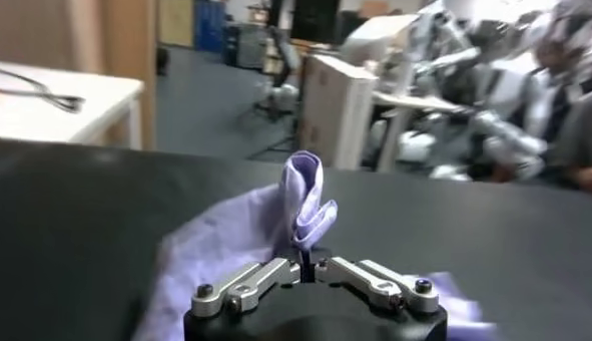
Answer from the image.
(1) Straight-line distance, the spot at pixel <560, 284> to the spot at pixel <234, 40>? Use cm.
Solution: 626 cm
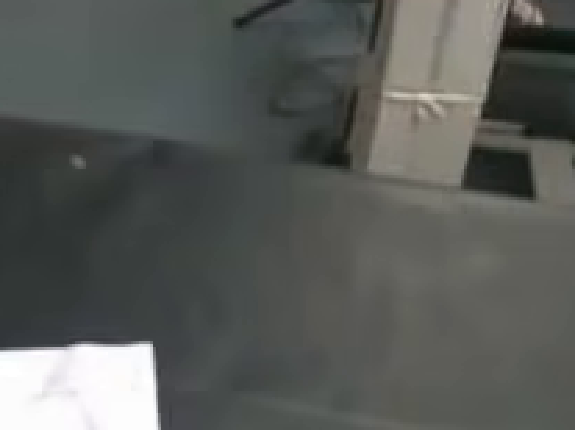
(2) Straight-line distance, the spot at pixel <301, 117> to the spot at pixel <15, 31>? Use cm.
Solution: 75 cm
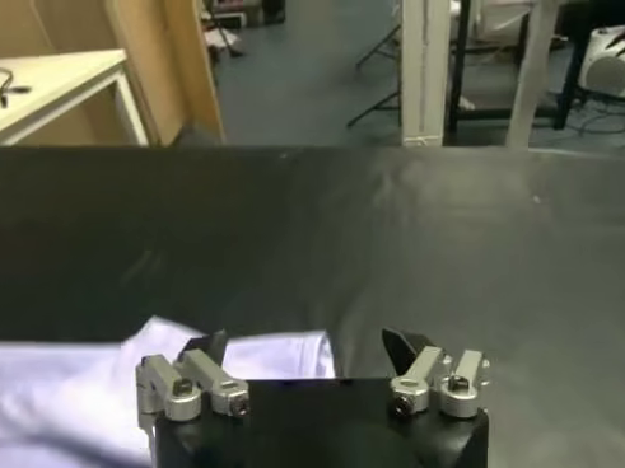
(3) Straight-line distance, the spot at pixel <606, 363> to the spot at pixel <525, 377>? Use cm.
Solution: 5 cm
